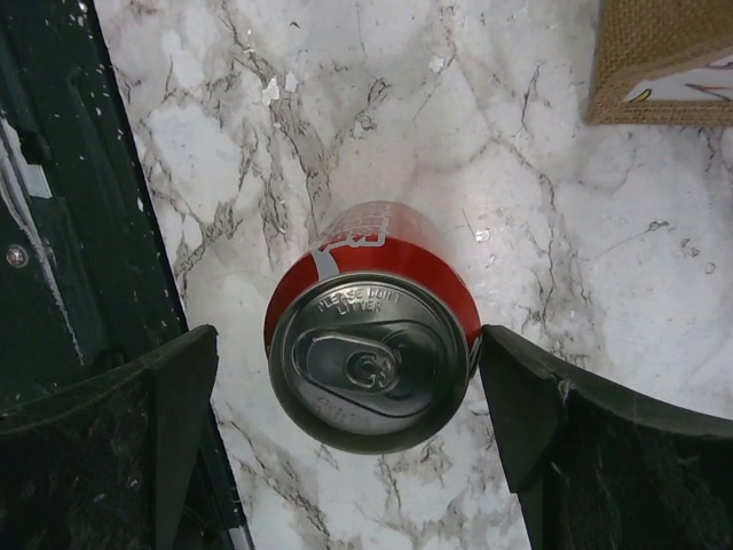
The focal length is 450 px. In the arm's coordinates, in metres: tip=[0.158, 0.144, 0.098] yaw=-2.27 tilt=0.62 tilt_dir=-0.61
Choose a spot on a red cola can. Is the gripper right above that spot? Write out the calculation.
Red cola can: pixel (372, 327)
Spot straight below the gripper: (348, 332)
Offset right in the image ≈ 0.009 m
Offset up in the image ≈ 0.013 m
Image right, in the arm's axes = (cos(yaw), sin(yaw)) = (cos(-2.27), sin(-2.27)) = (-0.644, -0.765)
Image up, in the arm's axes = (-sin(yaw), cos(yaw)) = (0.765, -0.644)
Move = offset right × image right + offset up × image up = 0.009 × (-0.644, -0.765) + 0.013 × (0.765, -0.644) = (0.004, -0.015) m
Goal = tip + move = (0.158, 0.144) + (0.004, -0.015) = (0.162, 0.129) m
Length of the move = √(0.004² + (-0.015)²) = 0.016 m
Lined up (within 0.02 m)? 0.016 < 0.02, so yes
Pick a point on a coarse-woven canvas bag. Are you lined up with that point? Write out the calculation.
Coarse-woven canvas bag: pixel (662, 71)
Spot straight below the gripper: (348, 332)
Offset right in the image ≈ 0.102 m
Offset up in the image ≈ 0.083 m
Image right, in the arm's axes = (cos(yaw), sin(yaw)) = (cos(-2.27), sin(-2.27)) = (-0.644, -0.765)
Image up, in the arm's axes = (-sin(yaw), cos(yaw)) = (0.765, -0.644)
Move = offset right × image right + offset up × image up = 0.102 × (-0.644, -0.765) + 0.083 × (0.765, -0.644) = (-0.002, -0.131) m
Goal = tip + move = (0.158, 0.144) + (-0.002, -0.131) = (0.156, 0.013) m
Length of the move = √((-0.002)² + (-0.131)²) = 0.131 m
Lined up (within 0.02 m)? 0.131 ≥ 0.02, so no
